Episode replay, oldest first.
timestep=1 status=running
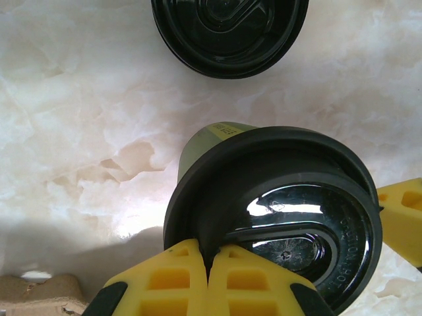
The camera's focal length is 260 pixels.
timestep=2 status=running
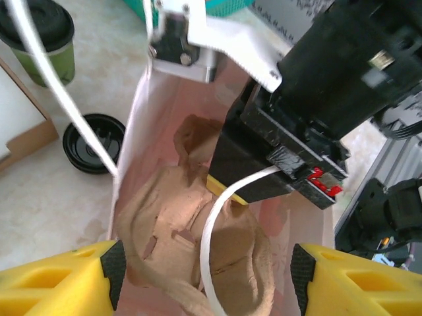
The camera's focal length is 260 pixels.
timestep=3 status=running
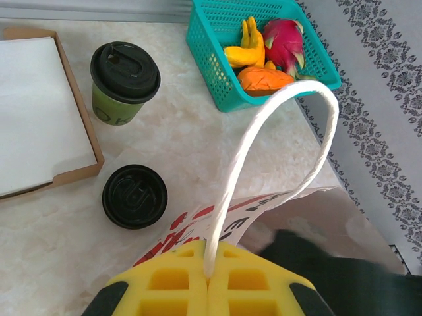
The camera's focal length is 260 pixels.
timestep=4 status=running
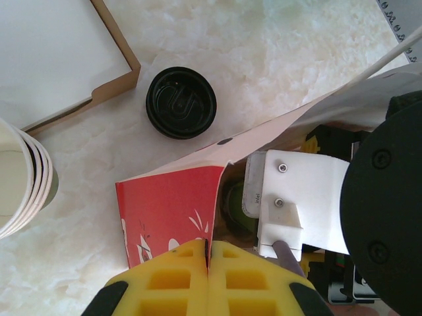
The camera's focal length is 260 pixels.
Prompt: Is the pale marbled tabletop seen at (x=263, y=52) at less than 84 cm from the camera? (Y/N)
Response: Y

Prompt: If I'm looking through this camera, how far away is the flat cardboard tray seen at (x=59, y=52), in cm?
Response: In camera coordinates, the flat cardboard tray seen at (x=59, y=52) has a depth of 28.6 cm.

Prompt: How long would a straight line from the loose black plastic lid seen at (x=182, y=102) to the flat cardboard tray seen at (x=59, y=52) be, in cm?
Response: The vector from the loose black plastic lid seen at (x=182, y=102) to the flat cardboard tray seen at (x=59, y=52) has a length of 14.9 cm.

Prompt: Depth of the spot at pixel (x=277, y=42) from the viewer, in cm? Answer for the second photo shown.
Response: The estimated depth of the spot at pixel (x=277, y=42) from the camera is 61.9 cm.

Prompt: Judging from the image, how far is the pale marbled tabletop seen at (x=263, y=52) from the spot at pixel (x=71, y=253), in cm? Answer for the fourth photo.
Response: The pale marbled tabletop seen at (x=263, y=52) and the spot at pixel (x=71, y=253) sit about 39.5 cm from each other.

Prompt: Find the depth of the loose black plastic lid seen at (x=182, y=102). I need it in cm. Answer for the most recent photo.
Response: The range from the camera to the loose black plastic lid seen at (x=182, y=102) is 34.0 cm.

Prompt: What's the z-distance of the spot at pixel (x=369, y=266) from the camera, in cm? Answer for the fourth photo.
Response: The estimated depth of the spot at pixel (x=369, y=266) from the camera is 7.4 cm.

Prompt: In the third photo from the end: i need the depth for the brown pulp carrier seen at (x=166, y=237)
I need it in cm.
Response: From the lens, the brown pulp carrier seen at (x=166, y=237) is about 19.0 cm away.

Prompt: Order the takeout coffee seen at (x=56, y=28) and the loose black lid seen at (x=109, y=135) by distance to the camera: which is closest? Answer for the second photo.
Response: Between the loose black lid seen at (x=109, y=135) and the takeout coffee seen at (x=56, y=28), the nearer to the camera turns out to be the takeout coffee.

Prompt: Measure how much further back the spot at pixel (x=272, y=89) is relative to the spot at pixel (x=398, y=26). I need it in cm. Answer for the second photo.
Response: Along the viewing axis, the spot at pixel (x=272, y=89) lies beyond the spot at pixel (x=398, y=26) by 3.1 cm.

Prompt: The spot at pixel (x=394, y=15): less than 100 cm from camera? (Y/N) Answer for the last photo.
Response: Y

